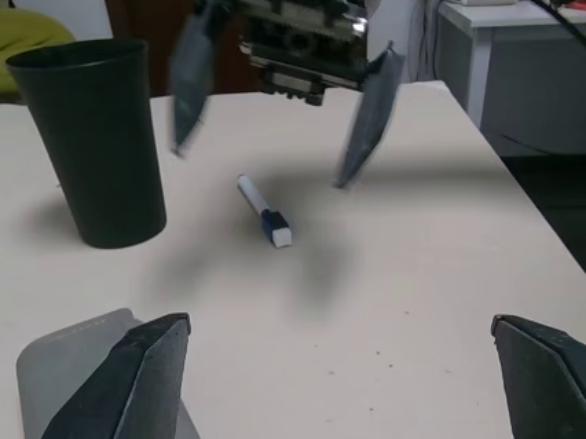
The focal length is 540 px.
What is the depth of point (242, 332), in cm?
28.0
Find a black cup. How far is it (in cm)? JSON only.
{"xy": [84, 91], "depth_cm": 32.4}
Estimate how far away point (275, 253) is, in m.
0.345
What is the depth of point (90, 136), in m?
0.338
